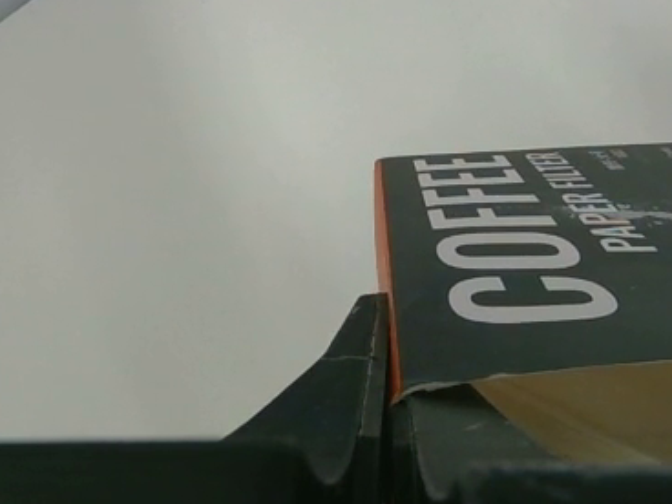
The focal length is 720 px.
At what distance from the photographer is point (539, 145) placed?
446mm

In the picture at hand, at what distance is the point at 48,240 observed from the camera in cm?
56.8

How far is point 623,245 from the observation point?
14.2 centimetres

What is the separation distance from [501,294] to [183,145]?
44.3 centimetres

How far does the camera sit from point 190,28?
0.540 meters

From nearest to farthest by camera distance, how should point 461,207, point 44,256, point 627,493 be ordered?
point 627,493 → point 461,207 → point 44,256

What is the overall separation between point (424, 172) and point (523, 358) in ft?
0.373

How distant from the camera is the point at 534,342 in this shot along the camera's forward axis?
106 millimetres

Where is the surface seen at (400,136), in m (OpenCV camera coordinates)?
(0.044, -0.078, 0.478)

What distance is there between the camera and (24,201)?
57.8 cm

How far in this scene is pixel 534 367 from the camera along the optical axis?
3.87 inches

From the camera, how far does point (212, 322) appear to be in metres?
0.515

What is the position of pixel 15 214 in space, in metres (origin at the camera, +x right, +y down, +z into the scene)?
(-0.253, -0.030, 0.580)

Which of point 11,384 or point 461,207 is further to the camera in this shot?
point 11,384

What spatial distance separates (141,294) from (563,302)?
45.6cm

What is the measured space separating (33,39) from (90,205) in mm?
152

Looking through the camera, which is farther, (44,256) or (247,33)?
(44,256)

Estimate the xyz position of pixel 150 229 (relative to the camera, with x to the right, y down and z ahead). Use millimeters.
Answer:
(-137, -17, 538)

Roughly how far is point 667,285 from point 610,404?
1.27 inches

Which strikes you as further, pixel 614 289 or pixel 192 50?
pixel 192 50

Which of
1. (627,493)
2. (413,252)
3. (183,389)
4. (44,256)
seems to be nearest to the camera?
(627,493)

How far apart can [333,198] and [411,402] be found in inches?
15.90

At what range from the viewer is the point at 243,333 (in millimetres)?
506
